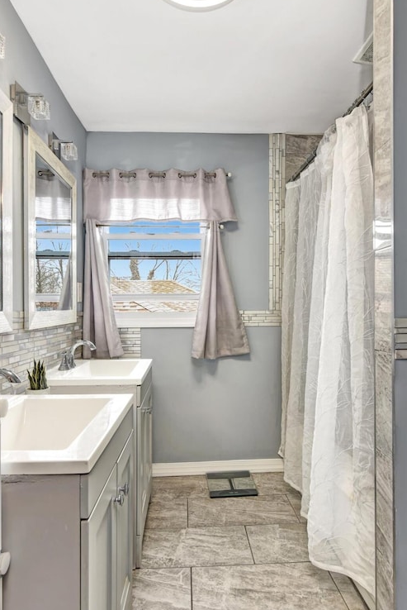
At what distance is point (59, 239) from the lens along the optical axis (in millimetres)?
2270

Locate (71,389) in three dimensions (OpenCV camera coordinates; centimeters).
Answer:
(-60, 38, 189)

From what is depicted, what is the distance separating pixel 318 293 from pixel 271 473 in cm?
157

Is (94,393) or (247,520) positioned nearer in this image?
(94,393)

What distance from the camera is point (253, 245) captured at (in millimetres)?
3026

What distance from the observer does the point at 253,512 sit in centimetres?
244

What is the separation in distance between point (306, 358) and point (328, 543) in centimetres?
95

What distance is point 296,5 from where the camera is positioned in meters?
1.71

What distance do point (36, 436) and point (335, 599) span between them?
1.39 meters

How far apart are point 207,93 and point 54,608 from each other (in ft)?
7.96

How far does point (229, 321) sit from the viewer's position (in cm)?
296

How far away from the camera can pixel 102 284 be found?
9.24 ft

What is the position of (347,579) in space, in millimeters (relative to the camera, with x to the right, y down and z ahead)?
(639, 1218, 1858)

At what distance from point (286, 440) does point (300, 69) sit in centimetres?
211

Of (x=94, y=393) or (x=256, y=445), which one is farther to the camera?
(x=256, y=445)

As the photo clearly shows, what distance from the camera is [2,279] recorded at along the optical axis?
152 centimetres

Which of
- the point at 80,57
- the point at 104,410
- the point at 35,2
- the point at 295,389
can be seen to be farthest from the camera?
the point at 295,389

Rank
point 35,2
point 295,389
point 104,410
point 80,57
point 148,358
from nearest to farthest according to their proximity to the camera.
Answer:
point 104,410 < point 35,2 < point 80,57 < point 295,389 < point 148,358

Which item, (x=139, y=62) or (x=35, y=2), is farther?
(x=139, y=62)

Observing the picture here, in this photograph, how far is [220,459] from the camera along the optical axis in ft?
9.82

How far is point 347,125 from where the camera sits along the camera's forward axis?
175 centimetres

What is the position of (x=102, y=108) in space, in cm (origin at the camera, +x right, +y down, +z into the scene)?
(-62, -121, 260)

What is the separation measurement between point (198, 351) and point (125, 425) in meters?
1.48
